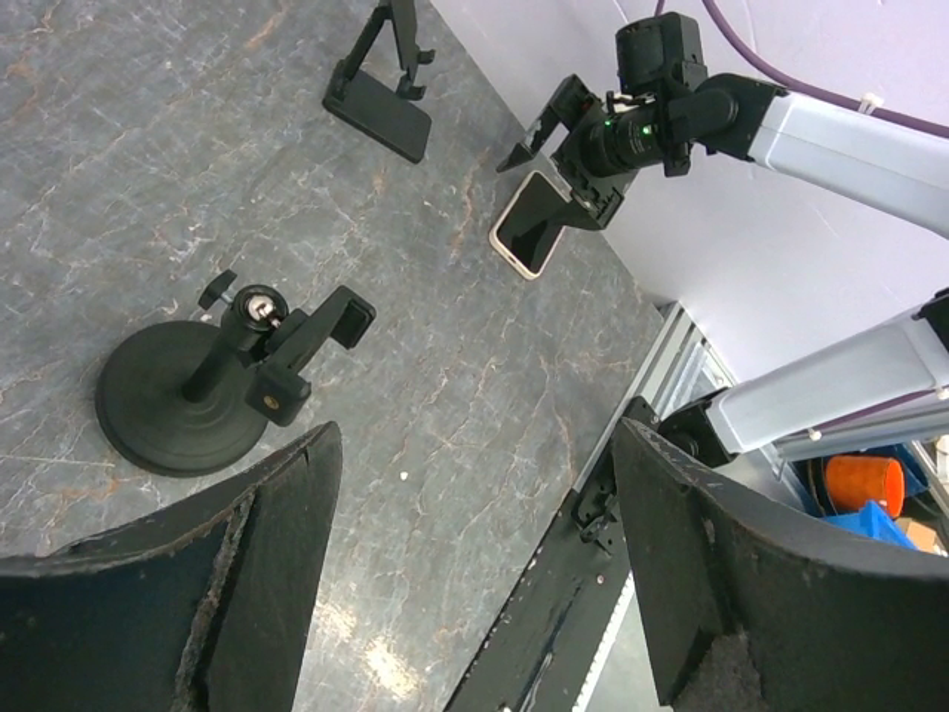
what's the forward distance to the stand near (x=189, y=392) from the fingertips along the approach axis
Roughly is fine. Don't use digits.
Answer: Fifteen centimetres
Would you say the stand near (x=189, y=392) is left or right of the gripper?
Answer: Left
